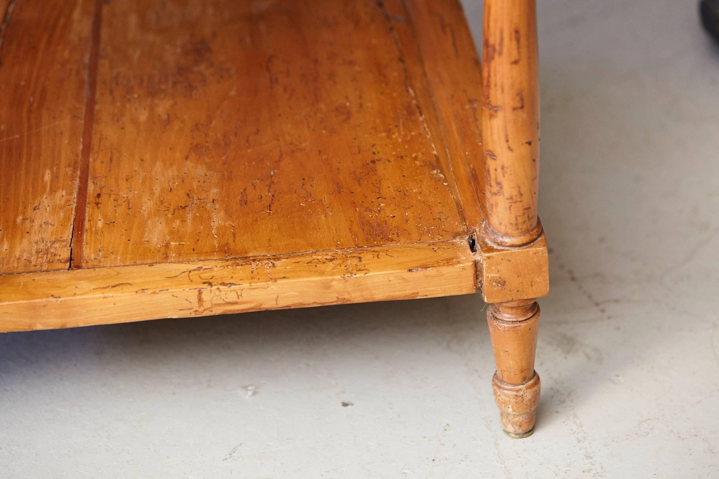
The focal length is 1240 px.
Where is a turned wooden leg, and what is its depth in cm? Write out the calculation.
Position in the image: (515, 364)
Endpoints: (513, 302), (517, 437)
Apparent size = √((517 − 513)² + (437 − 302)²) = 135 px
Physical size ≈ 9.0 cm
Depth = focal length × physical size / apparent size = 1240 × 9.0 / 135 = 82.7 cm
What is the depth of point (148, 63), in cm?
99.2
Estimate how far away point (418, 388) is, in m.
0.92
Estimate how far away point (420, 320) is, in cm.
99.9
